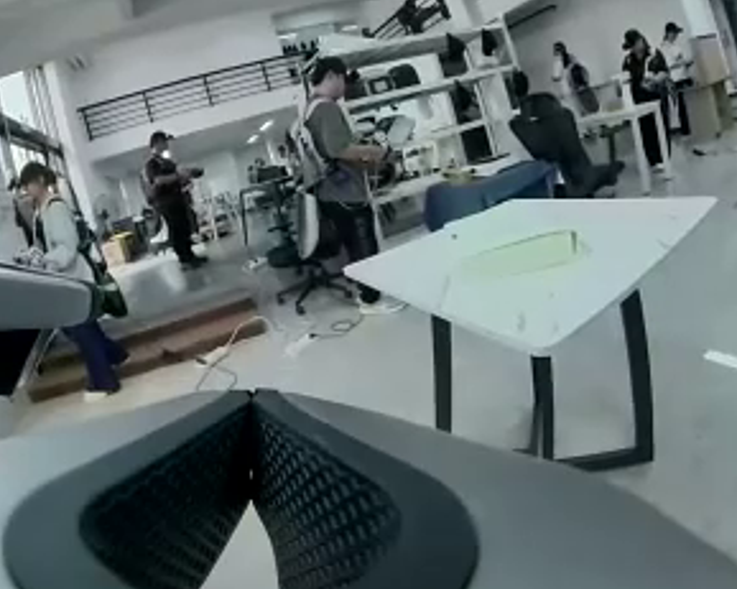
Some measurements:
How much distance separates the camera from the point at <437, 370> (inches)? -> Roughly 46.4 in from the viewpoint.
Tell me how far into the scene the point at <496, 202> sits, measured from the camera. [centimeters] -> It's 248.0 cm away.
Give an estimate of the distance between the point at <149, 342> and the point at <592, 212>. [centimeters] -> Looks like 280.5 cm.
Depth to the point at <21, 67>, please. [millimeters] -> Approximately 1922 mm.
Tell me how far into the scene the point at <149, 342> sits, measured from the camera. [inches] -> The point at <149, 342> sits about 103.0 in away.
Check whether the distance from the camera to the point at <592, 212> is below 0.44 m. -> no
